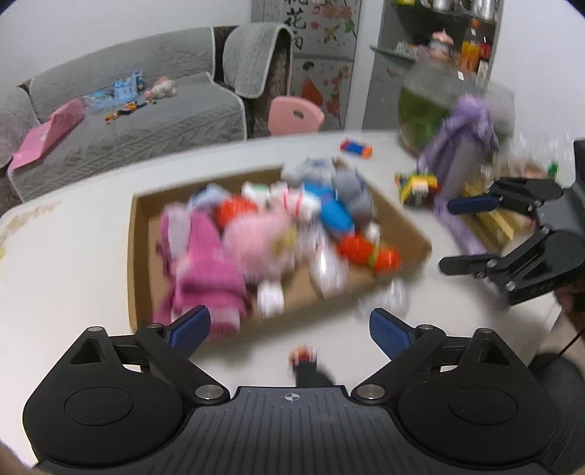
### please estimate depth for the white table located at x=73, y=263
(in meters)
0.292

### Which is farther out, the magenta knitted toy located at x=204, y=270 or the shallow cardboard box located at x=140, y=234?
shallow cardboard box

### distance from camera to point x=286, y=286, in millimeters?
292

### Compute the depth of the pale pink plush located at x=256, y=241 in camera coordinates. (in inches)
9.5

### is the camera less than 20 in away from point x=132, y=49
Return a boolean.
False

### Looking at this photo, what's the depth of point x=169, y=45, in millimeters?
1099

